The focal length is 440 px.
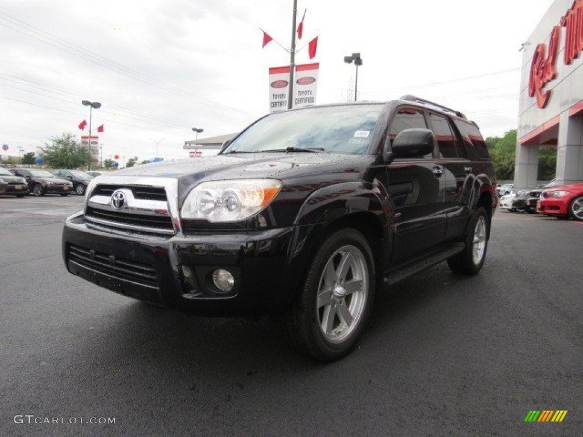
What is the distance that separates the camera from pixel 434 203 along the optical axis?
12.2ft

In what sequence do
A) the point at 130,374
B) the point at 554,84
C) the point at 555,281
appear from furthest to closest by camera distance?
the point at 554,84, the point at 555,281, the point at 130,374

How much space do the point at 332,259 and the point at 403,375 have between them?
0.78m

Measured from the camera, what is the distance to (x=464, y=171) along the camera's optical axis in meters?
4.37

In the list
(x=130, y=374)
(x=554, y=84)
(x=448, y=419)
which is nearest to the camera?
(x=448, y=419)

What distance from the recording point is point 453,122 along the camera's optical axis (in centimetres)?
456

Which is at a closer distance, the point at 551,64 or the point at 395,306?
the point at 395,306

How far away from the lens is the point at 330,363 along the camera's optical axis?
2650mm

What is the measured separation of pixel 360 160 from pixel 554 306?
236 cm

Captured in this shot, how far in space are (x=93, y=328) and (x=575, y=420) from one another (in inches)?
119

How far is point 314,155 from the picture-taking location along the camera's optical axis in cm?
300

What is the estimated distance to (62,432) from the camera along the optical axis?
195cm

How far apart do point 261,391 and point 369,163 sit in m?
1.58

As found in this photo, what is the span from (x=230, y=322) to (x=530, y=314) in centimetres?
244

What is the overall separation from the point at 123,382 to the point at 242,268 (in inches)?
38.3

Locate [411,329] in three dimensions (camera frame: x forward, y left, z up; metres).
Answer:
(3.23, -0.89, -0.82)

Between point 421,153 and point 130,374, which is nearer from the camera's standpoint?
point 130,374

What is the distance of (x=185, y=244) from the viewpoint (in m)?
2.20

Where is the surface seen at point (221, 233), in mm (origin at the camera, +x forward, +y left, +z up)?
(2234, 358, -77)

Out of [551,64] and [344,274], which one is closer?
[344,274]

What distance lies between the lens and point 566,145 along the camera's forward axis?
1698 cm

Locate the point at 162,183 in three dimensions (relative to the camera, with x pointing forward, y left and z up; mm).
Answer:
(2428, 719, 195)

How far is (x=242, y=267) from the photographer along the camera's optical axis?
2.17 meters
